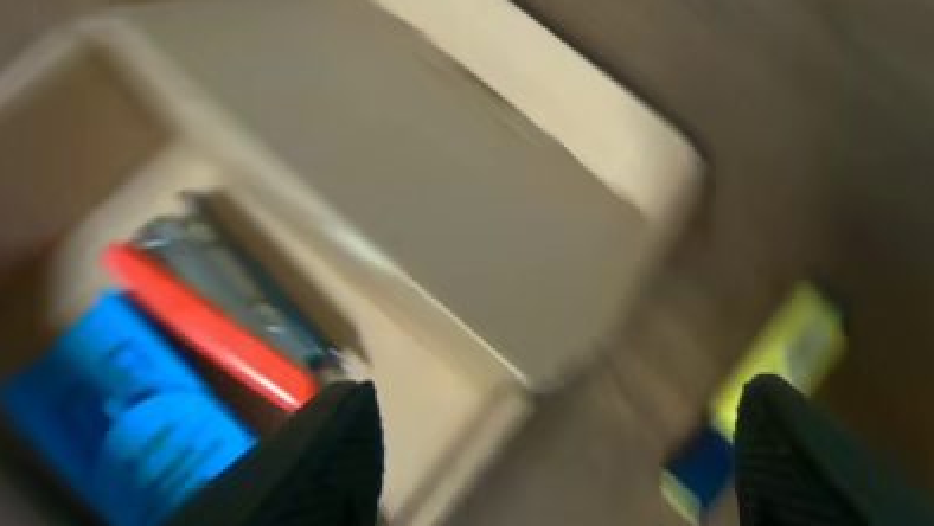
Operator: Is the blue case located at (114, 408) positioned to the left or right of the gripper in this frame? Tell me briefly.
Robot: From what I can see, left.
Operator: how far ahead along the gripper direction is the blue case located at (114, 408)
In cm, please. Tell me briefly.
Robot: 14.4 cm along the approach axis.
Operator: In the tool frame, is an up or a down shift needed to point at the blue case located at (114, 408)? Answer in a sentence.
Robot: The gripper should go down.
